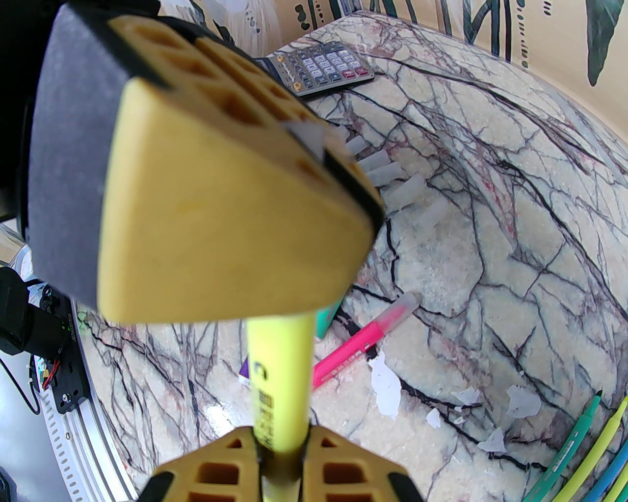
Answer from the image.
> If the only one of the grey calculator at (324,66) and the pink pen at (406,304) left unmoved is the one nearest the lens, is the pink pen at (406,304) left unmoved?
yes
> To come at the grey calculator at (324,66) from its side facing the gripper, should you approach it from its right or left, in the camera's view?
left
